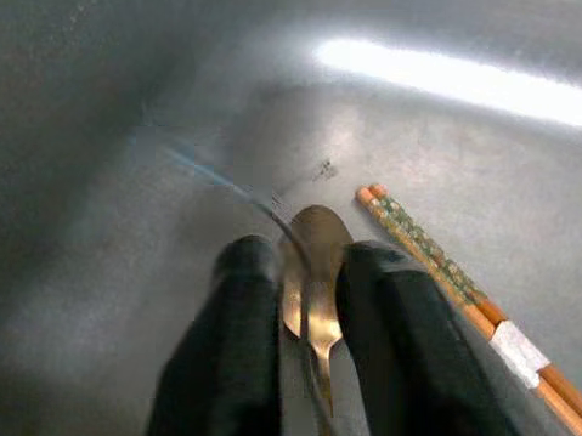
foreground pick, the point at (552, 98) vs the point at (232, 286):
the point at (232, 286)
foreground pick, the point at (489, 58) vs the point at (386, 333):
the point at (386, 333)
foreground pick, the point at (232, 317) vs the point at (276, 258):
the point at (232, 317)
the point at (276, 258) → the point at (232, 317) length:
28 mm
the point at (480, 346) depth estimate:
66 mm
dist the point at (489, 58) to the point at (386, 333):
189 mm
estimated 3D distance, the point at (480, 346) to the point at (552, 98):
191 mm
